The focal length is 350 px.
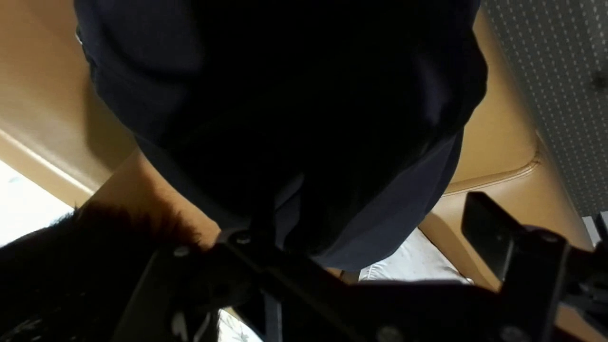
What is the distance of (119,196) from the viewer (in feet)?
0.70

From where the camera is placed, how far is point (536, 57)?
116.1cm

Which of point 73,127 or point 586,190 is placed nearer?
point 73,127

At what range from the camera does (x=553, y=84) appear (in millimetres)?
1200

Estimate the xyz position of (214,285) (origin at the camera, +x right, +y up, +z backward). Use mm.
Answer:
(-30, -37, -112)

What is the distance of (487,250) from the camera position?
0.14 meters

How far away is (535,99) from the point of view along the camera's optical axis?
124.8cm

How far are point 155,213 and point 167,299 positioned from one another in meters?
0.14

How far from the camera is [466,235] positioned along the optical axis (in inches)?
6.16

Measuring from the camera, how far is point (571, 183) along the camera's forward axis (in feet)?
4.62

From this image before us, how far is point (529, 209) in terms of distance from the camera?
3.134ft

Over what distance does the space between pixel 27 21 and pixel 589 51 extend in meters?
1.46

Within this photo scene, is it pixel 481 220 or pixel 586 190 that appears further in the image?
pixel 586 190

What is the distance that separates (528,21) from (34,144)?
1.34m

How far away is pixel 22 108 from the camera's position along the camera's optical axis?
58.0 cm

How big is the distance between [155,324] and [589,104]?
1.54 meters

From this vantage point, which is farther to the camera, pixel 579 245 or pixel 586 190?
pixel 586 190

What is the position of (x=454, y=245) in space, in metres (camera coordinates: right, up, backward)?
(0.461, -0.230, -1.087)

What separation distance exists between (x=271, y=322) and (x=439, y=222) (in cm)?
104.3

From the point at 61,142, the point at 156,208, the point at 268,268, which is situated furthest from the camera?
the point at 61,142

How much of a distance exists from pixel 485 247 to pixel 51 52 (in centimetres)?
71.2

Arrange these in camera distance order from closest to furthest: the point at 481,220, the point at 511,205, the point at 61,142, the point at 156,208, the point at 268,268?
1. the point at 268,268
2. the point at 481,220
3. the point at 156,208
4. the point at 61,142
5. the point at 511,205

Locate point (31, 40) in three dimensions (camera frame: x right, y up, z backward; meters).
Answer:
(-0.450, 0.215, -0.572)
